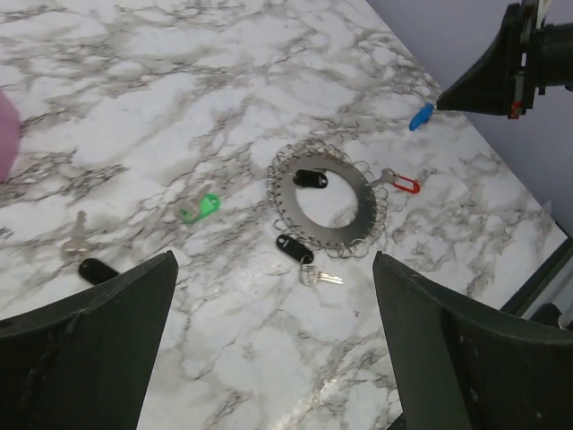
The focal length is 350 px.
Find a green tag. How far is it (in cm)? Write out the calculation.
Position in the image: (209, 205)
Opposite edges: (182, 220), (219, 198)
Size in pixels = √((219 − 182)² + (220 − 198)²) = 43 px
Actual size ≈ 4.9 cm
Depth = focal length × actual size ÷ size in pixels = 350 × 4.9 ÷ 43 = 39.9 cm
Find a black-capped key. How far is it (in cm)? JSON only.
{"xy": [305, 178], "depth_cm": 44.7}
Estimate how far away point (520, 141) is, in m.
0.603
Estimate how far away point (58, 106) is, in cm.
39.1
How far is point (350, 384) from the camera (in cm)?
36.1
